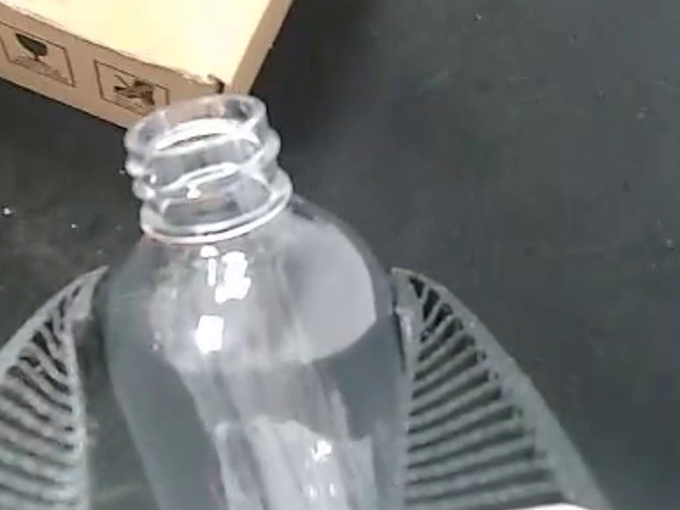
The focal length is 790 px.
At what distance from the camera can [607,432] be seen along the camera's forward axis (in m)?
0.24

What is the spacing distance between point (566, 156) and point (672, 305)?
57mm

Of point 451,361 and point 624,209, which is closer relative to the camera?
point 451,361

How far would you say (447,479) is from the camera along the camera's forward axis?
0.10 metres

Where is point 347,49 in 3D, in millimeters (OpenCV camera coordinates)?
(3, -72, 274)

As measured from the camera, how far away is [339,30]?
276 millimetres

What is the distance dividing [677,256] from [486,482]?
196 millimetres

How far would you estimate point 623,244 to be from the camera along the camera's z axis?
264mm

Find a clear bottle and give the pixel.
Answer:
(249, 382)

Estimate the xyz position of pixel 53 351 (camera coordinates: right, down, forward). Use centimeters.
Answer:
(-4.0, 1.3, 11.1)

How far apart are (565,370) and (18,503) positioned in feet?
0.62

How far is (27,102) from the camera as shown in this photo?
25.1 cm

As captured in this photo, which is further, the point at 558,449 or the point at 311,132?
the point at 311,132

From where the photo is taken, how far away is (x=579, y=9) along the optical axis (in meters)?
0.29

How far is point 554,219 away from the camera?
0.26 meters

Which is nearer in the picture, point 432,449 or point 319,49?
point 432,449

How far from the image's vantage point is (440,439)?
10.1 cm

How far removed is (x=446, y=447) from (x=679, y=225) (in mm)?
199
